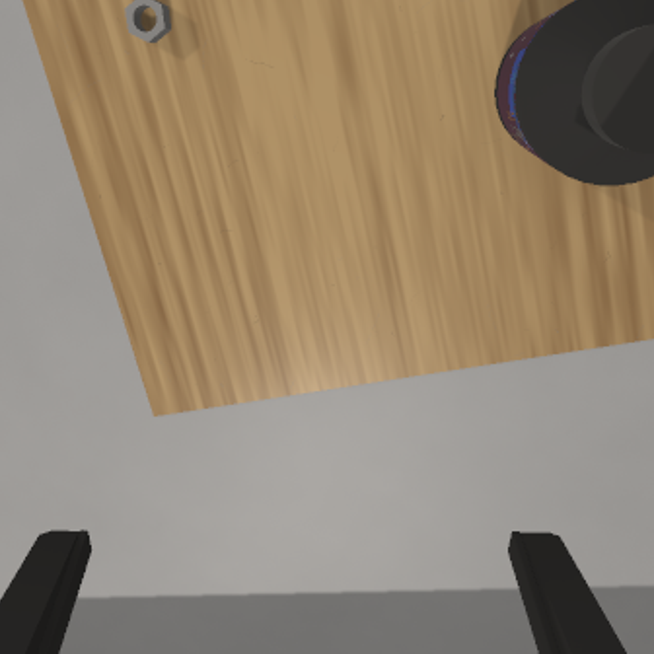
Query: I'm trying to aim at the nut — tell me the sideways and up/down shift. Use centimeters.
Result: 5.8 cm to the left and 5.6 cm up
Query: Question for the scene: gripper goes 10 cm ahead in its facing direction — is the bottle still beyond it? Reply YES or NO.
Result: NO
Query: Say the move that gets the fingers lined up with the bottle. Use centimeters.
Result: 7.6 cm to the right and 6.1 cm up
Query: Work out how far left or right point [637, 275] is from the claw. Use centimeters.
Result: 14.1 cm to the right
